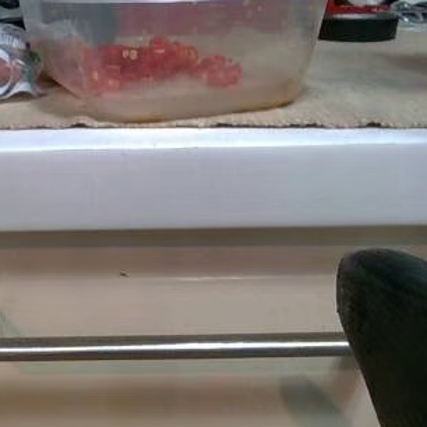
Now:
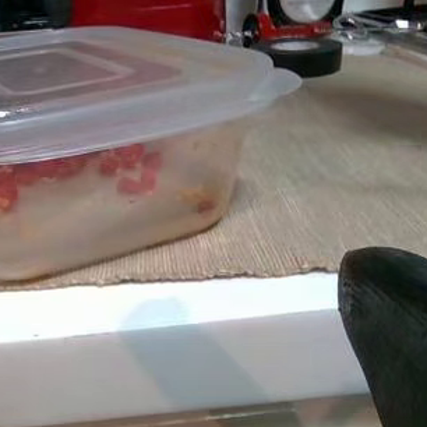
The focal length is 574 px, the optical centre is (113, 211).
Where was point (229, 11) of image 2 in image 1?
out of view
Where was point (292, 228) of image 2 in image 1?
[352, 106]
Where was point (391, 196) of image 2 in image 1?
out of view
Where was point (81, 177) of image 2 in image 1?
[195, 36]
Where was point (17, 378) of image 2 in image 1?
[136, 181]
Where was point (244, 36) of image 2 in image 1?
hidden
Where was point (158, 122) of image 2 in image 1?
out of view
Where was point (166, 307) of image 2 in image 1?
[253, 138]
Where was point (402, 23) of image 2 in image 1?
out of view
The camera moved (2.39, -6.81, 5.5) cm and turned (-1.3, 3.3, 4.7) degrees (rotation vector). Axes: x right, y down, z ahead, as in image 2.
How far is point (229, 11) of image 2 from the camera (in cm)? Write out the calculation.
In image 1: out of view, so can't triangulate
Depth by eye ≈ 62.7 cm
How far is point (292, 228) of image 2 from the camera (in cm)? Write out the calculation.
In image 1: (352, 106)
Lens distortion: small
Corrected for the turn = (352, 106) rotated by (1.3, -3.3, -4.7) degrees = (305, 77)
Shift in y = 77 - 228 = -151 px
Pixels from centre = 77 - 211 = -134 px
Depth = (focal length · move down - pixels from centre · move ahead) / shift = (574 · (-6.81) - (-134) · 5.5) / (-151) = (-3908.94 - (-737)) / (-151) = -3171.94 / (-151) = 21.0 cm
